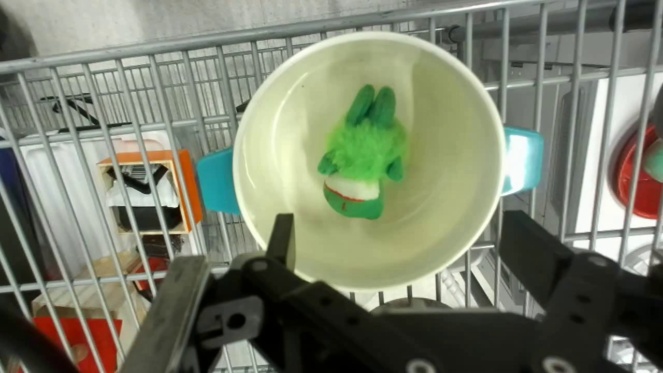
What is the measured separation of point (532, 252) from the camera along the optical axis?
5.46 inches

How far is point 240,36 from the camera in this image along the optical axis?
219 millimetres

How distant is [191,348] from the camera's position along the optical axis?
8.3 centimetres

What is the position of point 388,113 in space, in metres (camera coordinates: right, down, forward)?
(0.030, -0.039, 0.200)

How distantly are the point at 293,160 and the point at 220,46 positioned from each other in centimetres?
8.0

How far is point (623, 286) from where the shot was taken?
0.360ft

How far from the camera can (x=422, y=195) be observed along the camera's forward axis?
0.737 ft

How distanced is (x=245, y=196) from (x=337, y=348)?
0.380 feet

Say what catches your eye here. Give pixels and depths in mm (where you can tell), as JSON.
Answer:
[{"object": "wire shelf", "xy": [155, 47]}, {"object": "white pot", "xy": [451, 171], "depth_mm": 209}, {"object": "green plush toy", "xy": [365, 153], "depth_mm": 201}]

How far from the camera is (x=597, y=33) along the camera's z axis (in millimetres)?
393

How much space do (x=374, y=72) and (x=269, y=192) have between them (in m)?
0.09

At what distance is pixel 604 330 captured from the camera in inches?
3.22

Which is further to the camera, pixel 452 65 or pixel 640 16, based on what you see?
pixel 640 16

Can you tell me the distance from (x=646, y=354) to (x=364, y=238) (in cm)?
13.5

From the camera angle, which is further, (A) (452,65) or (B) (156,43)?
(B) (156,43)

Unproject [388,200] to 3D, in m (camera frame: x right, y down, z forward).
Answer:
(0.034, 0.008, 0.231)

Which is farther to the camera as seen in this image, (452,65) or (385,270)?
(385,270)

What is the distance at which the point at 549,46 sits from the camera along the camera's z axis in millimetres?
581
